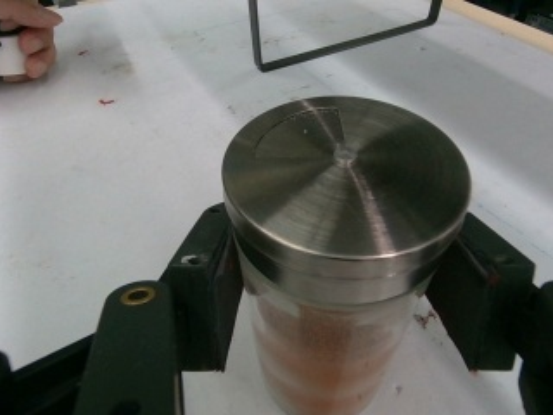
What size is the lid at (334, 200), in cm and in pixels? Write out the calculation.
Physical size ≈ 3.8 cm
Endpoints: (225, 200), (467, 200)
Size in the image = 467 - 225 = 242 px
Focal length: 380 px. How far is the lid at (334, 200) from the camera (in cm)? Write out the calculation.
Distance = focal length * physical size / size in the image = 380 * 3.8 / 242 = 6.0 cm
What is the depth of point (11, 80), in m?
0.293
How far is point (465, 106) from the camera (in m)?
0.272
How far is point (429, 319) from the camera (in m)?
0.159
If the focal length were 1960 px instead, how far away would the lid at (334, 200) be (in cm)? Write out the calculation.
Distance = focal length * physical size / size in the image = 1960 * 3.8 / 242 = 30.8 cm
